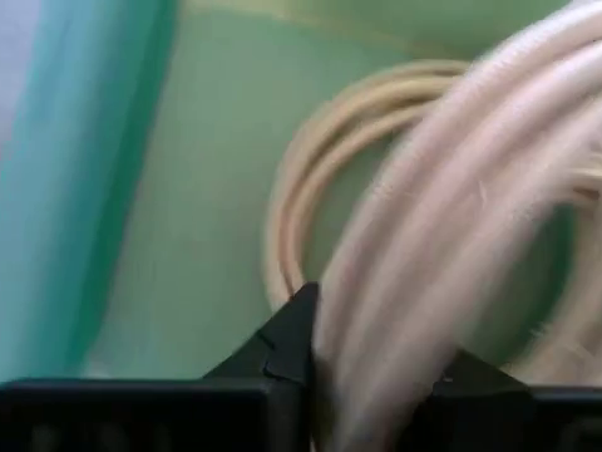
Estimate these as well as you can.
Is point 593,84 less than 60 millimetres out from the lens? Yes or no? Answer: No
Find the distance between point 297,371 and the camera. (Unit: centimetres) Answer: 6.2 centimetres from the camera.
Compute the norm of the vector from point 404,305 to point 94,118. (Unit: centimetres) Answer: I'd say 13.6 centimetres.
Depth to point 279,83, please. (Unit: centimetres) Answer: 17.0 centimetres, roughly.
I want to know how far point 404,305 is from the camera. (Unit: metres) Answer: Close to 0.071 metres.
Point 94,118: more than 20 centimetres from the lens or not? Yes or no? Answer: No
